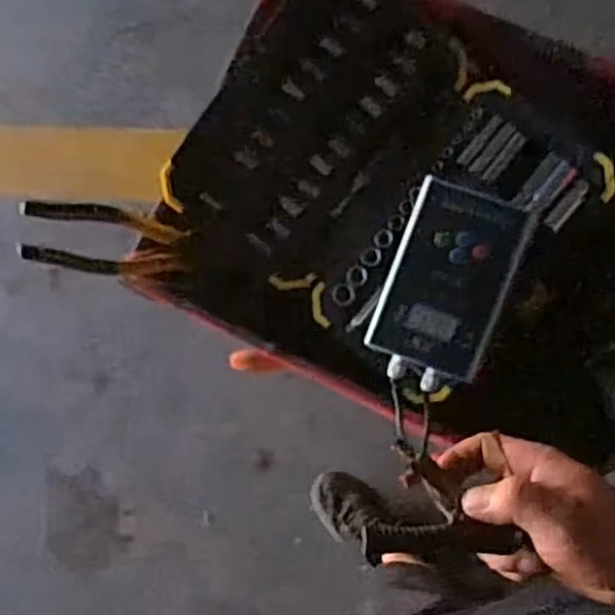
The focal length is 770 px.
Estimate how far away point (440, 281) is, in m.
0.598
